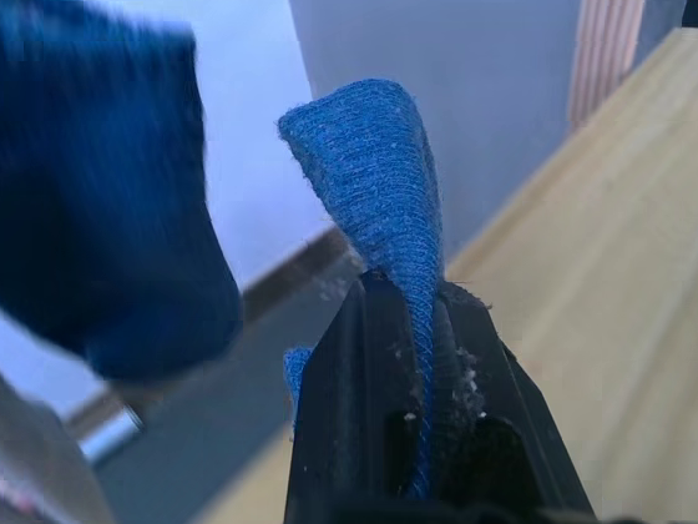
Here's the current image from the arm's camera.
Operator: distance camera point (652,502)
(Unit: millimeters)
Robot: 163mm from the camera.
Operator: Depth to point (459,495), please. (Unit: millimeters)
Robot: Approximately 62mm.
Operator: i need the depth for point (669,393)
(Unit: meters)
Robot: 0.187m.
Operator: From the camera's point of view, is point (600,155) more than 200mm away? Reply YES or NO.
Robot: YES
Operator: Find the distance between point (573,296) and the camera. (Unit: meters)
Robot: I'd estimate 0.239m.
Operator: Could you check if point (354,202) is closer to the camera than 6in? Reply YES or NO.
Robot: YES
